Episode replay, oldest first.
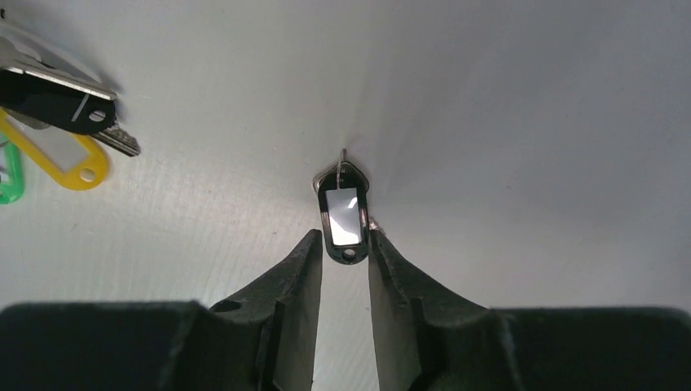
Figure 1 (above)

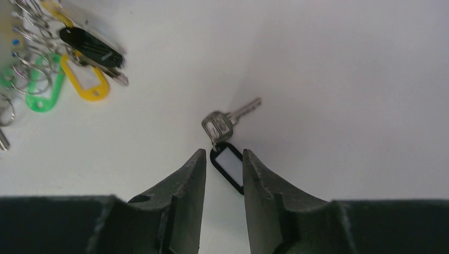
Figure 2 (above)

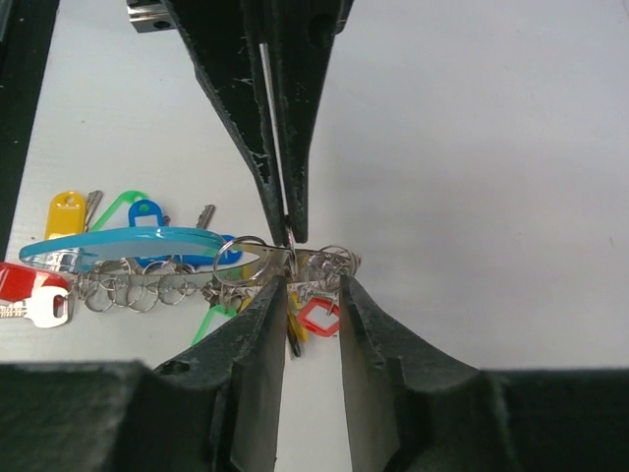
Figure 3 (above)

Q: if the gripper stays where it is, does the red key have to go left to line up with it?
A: no
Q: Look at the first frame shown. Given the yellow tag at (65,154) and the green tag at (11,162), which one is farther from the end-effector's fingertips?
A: green tag
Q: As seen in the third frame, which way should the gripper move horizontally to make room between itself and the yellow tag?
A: right
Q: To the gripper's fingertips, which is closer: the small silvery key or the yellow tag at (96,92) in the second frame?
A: small silvery key
